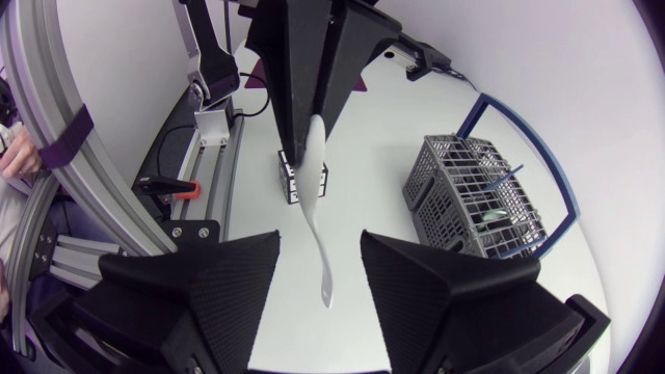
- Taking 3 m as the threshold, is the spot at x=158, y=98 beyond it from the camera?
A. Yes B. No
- B
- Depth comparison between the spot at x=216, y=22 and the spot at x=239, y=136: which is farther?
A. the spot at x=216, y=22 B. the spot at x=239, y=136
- A
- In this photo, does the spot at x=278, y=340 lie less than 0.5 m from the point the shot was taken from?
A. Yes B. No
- A
